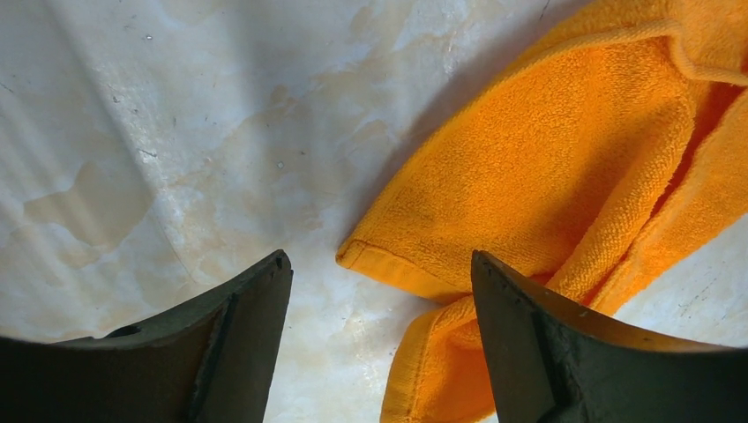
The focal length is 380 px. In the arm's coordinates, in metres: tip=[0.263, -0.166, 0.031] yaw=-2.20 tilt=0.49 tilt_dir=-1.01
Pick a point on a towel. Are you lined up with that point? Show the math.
Towel: pixel (580, 176)
Spot straight below the gripper: (373, 243)
Offset right in the image ≈ 0.093 m
Offset up in the image ≈ 0.024 m
Image right, in the arm's axes = (cos(yaw), sin(yaw)) = (cos(-2.20), sin(-2.20)) = (-0.589, -0.808)
Image up, in the arm's axes = (-sin(yaw), cos(yaw)) = (0.808, -0.589)
Move = offset right × image right + offset up × image up = 0.093 × (-0.589, -0.808) + 0.024 × (0.808, -0.589) = (-0.035, -0.089) m
Target = tip + move = (0.263, -0.166) + (-0.035, -0.089) = (0.228, -0.255) m
Length of the move = √((-0.035)² + (-0.089)²) = 0.096 m
Lined up (within 0.02 m)? 0.096 ≥ 0.02, so no
